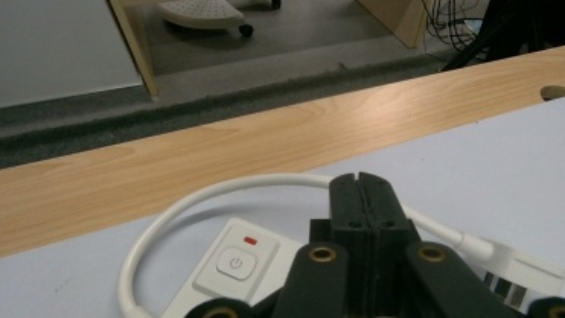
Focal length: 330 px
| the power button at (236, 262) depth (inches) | 6 |
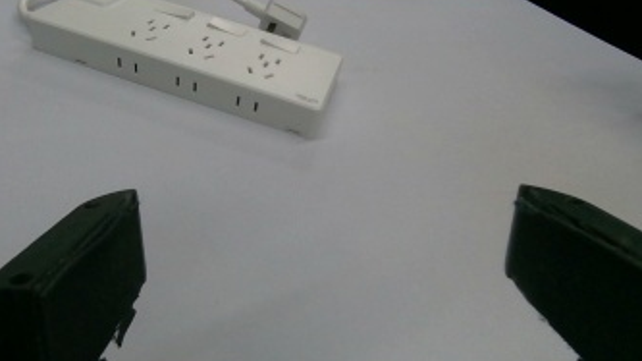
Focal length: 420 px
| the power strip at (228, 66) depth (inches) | 11 |
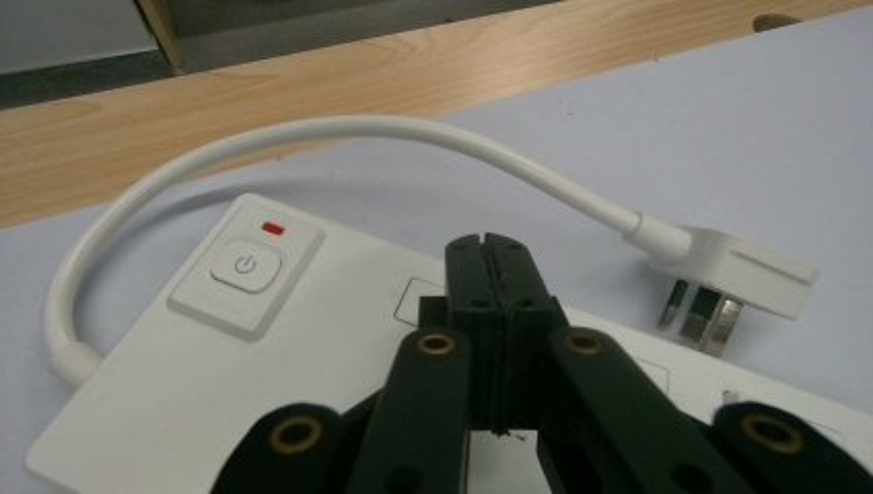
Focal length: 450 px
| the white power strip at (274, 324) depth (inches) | 5 |
